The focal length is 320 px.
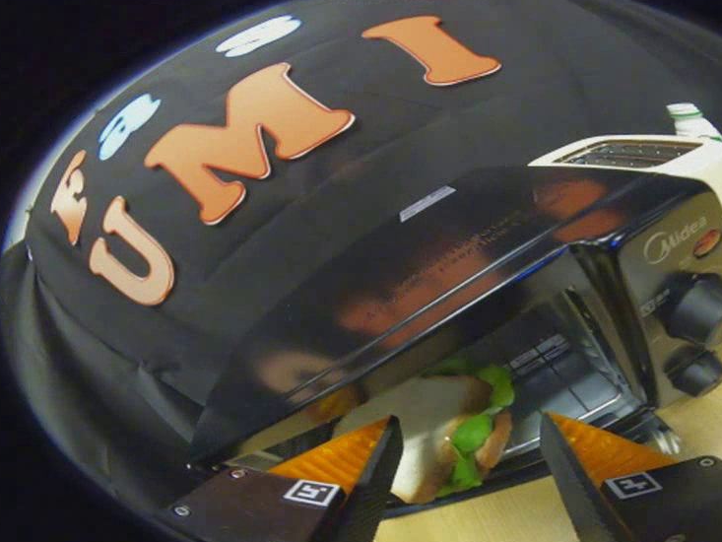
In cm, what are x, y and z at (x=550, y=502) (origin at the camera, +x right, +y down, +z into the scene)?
(11.6, 18.9, 13.5)

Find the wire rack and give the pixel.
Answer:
[561,375]

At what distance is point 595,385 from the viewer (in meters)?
0.176

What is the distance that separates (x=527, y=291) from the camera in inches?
3.81

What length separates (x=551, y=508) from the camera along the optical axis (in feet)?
0.423

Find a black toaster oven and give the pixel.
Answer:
(458, 267)

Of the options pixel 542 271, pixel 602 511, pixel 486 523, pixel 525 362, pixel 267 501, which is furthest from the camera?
pixel 525 362

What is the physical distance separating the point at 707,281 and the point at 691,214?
0.033m

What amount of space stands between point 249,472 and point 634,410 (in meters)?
0.218

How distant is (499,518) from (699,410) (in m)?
0.181

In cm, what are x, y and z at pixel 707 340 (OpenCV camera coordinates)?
(12.1, 2.6, 5.9)

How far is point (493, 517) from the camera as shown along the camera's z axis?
15.1cm

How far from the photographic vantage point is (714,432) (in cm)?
7.7

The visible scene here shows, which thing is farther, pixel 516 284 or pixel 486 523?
pixel 486 523

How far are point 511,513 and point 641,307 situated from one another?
0.668ft

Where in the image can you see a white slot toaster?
(685,164)

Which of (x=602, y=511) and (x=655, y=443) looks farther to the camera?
(x=655, y=443)

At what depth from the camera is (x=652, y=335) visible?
8.2cm

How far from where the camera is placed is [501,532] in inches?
5.33

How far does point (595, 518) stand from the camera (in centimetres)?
3.8
